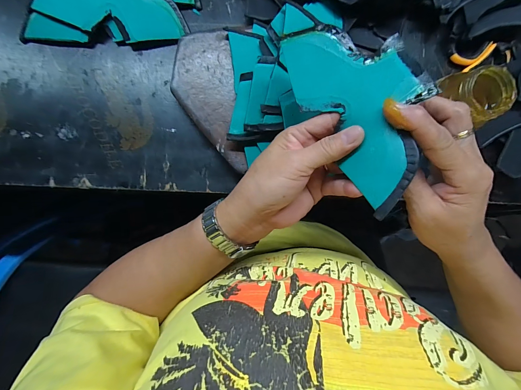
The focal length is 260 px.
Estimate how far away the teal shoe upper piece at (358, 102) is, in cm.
20.7
